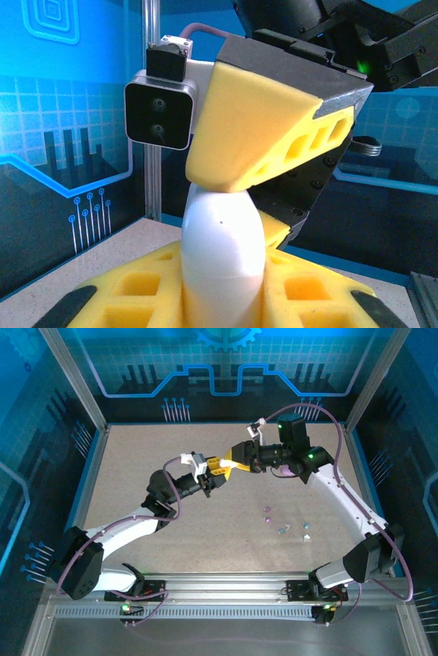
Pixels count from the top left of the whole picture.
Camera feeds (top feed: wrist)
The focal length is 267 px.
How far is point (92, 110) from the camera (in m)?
0.635
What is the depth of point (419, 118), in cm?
55.5
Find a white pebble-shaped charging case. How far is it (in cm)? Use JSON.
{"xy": [222, 259], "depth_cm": 5.8}
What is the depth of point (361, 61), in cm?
19.1
